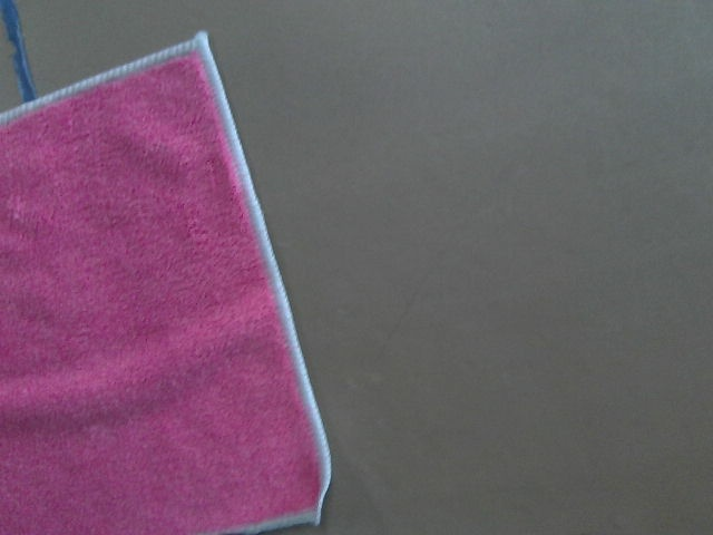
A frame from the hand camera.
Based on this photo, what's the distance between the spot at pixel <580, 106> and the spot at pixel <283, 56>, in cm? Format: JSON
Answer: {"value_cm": 13.7}
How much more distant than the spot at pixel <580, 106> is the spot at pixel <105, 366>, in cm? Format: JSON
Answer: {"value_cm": 3.9}
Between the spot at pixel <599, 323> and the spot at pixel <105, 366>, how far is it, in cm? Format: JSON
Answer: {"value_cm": 23.8}
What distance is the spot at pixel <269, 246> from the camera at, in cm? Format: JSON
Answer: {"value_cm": 24.7}
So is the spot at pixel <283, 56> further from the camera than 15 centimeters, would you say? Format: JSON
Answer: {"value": true}
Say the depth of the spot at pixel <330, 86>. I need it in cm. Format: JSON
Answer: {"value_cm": 24.2}
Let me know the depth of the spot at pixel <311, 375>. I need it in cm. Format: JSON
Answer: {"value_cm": 24.6}
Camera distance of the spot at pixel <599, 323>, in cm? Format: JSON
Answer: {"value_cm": 22.4}
